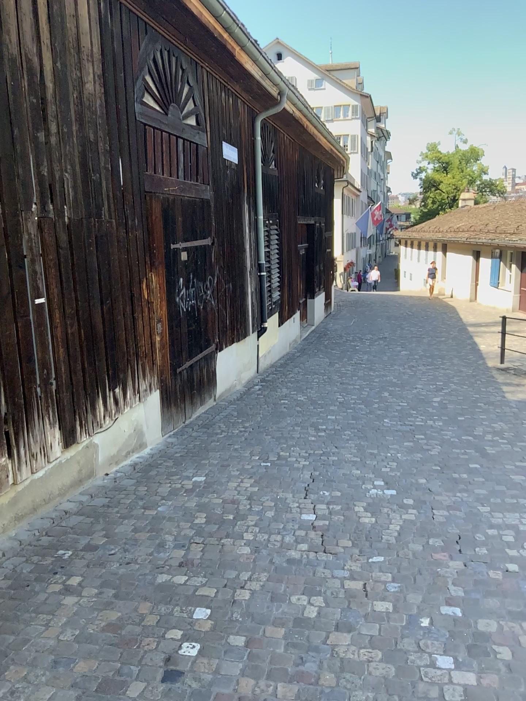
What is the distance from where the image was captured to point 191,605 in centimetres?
293

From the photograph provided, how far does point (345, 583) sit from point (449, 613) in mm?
552

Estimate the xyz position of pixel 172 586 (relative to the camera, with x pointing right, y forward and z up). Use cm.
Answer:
(-49, 311, -126)

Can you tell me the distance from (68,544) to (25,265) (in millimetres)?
1809

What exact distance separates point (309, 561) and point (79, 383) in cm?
227

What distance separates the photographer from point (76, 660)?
2496 millimetres

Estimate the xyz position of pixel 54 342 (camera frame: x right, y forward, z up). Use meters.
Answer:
(-1.50, 4.20, 0.04)

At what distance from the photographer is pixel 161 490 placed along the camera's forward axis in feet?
15.1

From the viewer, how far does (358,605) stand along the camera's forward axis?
2902mm

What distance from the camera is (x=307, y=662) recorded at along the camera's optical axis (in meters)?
2.47

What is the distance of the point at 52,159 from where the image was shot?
13.6 feet

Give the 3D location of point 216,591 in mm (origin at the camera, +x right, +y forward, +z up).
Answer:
(-249, 3055, -1270)

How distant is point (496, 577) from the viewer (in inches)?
124

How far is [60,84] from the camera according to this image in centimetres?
427

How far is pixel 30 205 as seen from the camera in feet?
12.6

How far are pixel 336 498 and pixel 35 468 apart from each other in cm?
216
